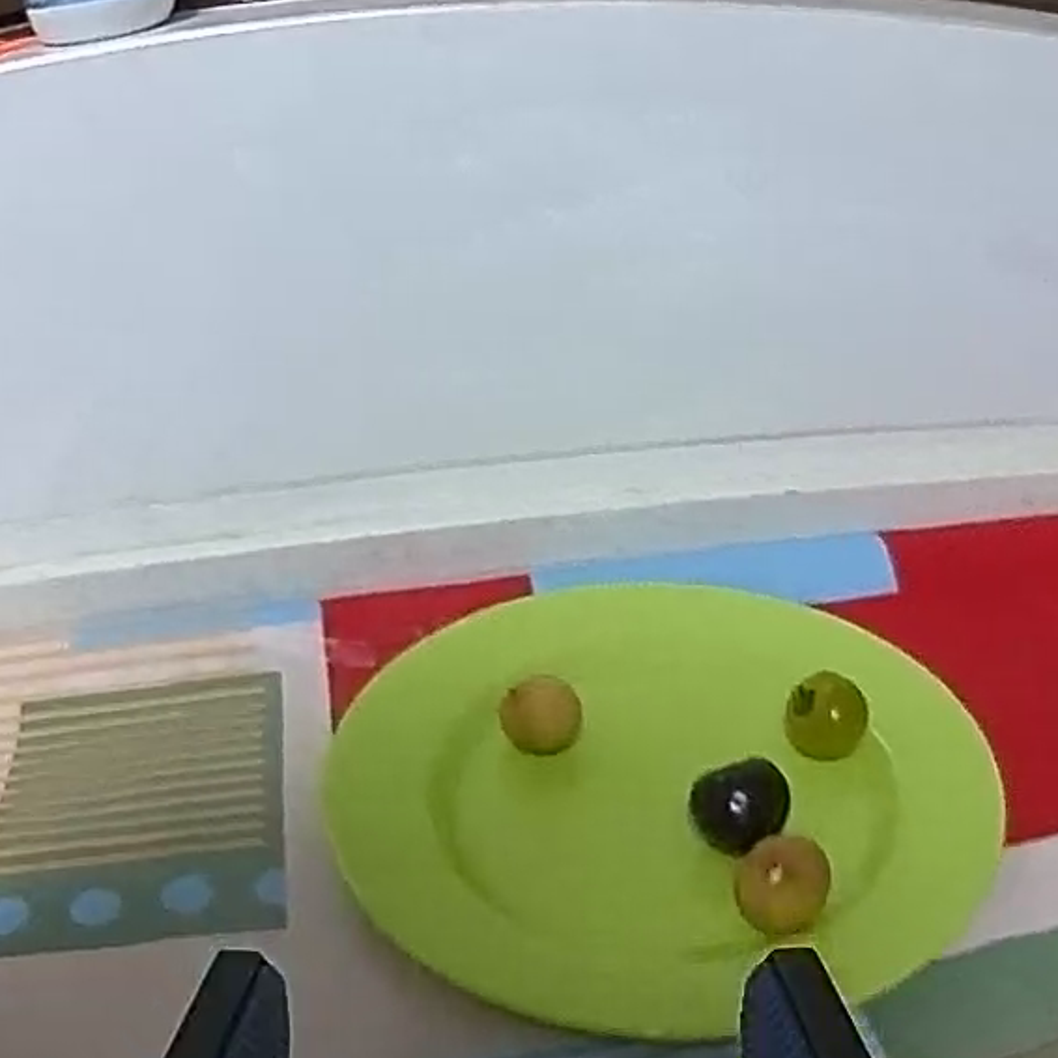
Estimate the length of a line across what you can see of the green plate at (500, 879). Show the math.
Real span ≈ 21.5 cm
Edge pixels: (322, 812), (1006, 812)
Span in the image = 1006 - 322 = 684 px
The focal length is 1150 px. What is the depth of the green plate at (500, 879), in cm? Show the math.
Distance from the camera = focal length · real span / span in the image = 1150 · 21.5 / 684 = 36.1 cm
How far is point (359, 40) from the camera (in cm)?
36.0
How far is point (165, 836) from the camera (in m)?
0.373
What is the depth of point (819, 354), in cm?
45.9
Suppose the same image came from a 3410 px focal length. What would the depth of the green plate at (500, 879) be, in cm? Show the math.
Distance from the camera = focal length · real span / span in the image = 3410 · 21.5 / 684 = 107.2 cm
